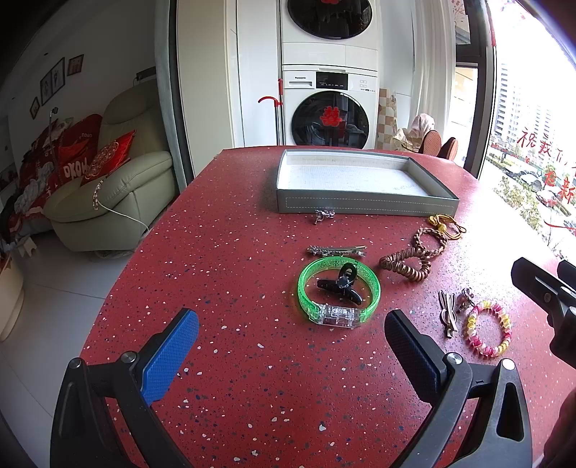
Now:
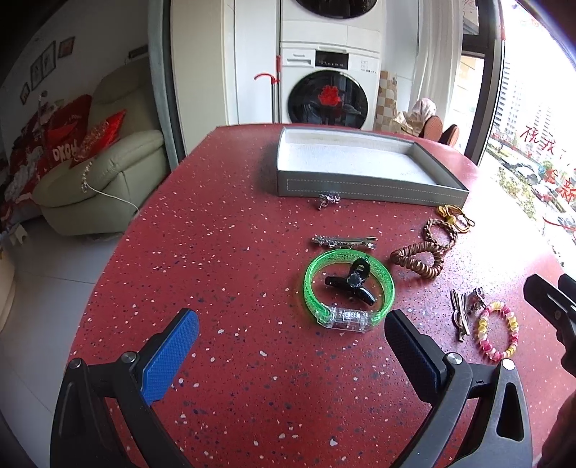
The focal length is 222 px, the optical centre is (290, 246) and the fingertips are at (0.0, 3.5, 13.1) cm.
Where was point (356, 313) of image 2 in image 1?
[344, 310]
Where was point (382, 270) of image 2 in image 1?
[369, 273]
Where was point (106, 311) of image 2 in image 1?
[120, 312]
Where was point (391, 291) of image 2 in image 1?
[378, 292]
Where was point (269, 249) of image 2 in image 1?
[268, 258]
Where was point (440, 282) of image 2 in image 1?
[428, 284]
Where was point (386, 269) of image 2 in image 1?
[373, 273]
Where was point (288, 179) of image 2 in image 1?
[287, 197]
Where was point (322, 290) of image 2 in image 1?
[315, 292]
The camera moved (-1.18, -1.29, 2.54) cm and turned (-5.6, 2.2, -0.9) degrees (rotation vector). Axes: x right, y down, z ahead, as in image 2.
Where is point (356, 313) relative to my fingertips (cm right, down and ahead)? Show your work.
Match in image 1: (344, 310)
Lens distortion: small
Without the rotation = (344, 310) rotated by (5.6, -2.2, 0.9) degrees = (333, 287)
Shift in y = 287 - 313 = -26 px
Pixels from centre = 287 - 246 = 41 px
Depth = (focal length * move down - pixels from centre * move ahead) / shift = (222 * (-1.29) - 41 * 2.54) / (-26) = (-286.38 - 104.14) / (-26) = -390.52 / (-26) = 15.0 cm
Right of the camera ≈ 4.8 cm
Down from the camera ≈ 4.9 cm
From the fingertips = (right, down, depth) - fingertips = (4.8, 4.9, 15.0) - (0.0, 3.5, 13.1) = (4.8, 1.4, 1.9) cm
Would closing now pinch that exact spot? no
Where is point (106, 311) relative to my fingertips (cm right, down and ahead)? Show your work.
Match in image 1: (120, 312)
Lens distortion: too large to triangulate
Depth ≈ 15.2 cm
Right of the camera ≈ -17.7 cm
Down from the camera ≈ 6.3 cm
From the fingertips = (right, down, depth) - fingertips = (-17.7, 6.3, 15.2) - (0.0, 3.5, 13.1) = (-17.7, 2.8, 2.1) cm
Would closing now pinch that exact spot? no
